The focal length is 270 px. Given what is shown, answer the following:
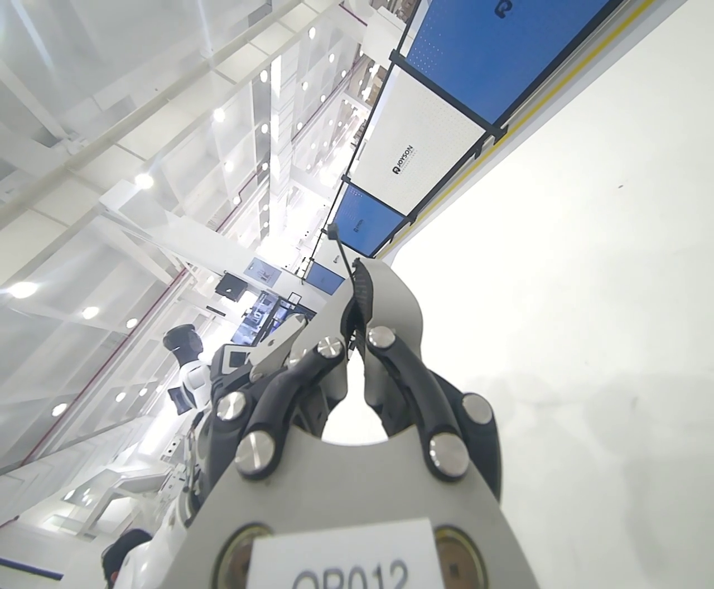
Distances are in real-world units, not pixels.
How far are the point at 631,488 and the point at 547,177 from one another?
1.010 feet

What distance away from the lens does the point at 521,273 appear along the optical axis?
27.1 centimetres

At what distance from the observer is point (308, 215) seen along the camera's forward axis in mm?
6566

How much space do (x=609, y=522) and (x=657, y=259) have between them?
158 mm

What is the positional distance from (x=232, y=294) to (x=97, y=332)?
2.761 metres

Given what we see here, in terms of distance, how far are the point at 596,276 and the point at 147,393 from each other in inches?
324.50

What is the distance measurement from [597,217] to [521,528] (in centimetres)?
24.3

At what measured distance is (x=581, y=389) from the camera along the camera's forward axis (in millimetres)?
167

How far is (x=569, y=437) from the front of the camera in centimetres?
15.9

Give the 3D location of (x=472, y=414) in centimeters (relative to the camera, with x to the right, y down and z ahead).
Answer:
(3.3, 3.9, 7.5)

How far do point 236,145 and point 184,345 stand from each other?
543.5cm

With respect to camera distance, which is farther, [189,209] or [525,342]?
[189,209]

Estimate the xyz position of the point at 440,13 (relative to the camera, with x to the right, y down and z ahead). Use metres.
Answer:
(0.500, -1.720, 1.616)

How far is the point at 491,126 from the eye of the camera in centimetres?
205.7

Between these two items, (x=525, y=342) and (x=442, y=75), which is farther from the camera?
(x=442, y=75)

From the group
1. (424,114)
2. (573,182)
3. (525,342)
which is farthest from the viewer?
(424,114)

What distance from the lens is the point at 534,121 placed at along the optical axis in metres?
1.664

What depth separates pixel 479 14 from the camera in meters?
1.562

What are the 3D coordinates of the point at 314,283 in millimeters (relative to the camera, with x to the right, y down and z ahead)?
(-960, 51, 5252)

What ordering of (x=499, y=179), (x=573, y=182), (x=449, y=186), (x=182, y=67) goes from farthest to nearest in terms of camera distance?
(x=182, y=67) → (x=449, y=186) → (x=499, y=179) → (x=573, y=182)

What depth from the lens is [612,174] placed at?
0.229m

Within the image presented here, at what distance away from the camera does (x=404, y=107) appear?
2.188 m

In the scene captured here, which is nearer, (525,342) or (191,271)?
(525,342)
